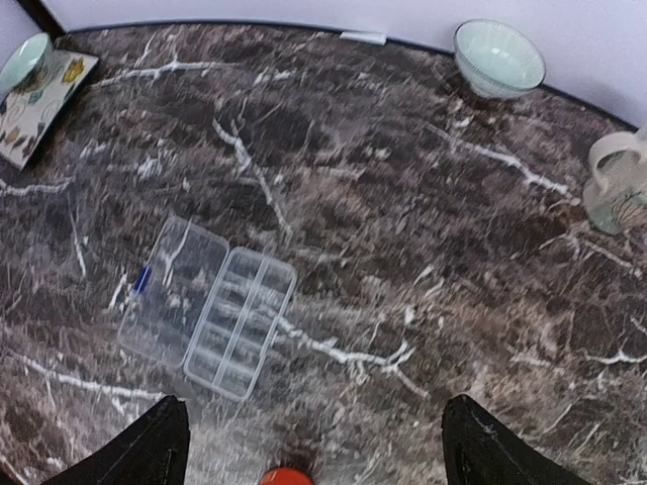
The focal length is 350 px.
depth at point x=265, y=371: 295 mm.
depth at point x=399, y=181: 335 mm.
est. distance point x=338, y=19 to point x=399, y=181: 259 mm.
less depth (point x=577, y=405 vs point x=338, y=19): Point x=577, y=405.
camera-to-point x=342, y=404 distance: 282 mm.
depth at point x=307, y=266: 319 mm.
